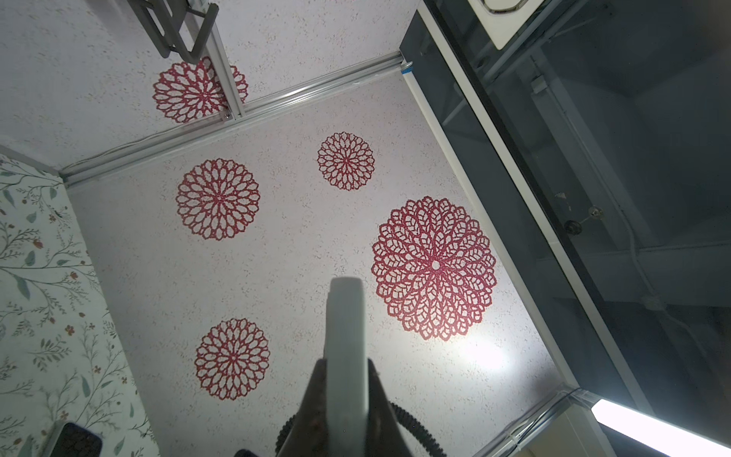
| distance from camera to the point at (636, 267) | 171.5 centimetres |
| the point at (290, 405) vs the point at (271, 115) farther | The point at (271, 115) |
| the point at (372, 236) depth estimate | 72.3 centimetres |
| the point at (636, 267) distance from the point at (104, 269) | 276.7 centimetres |
| nearer to lens (the point at (104, 269) / the point at (43, 131)) | The point at (43, 131) |
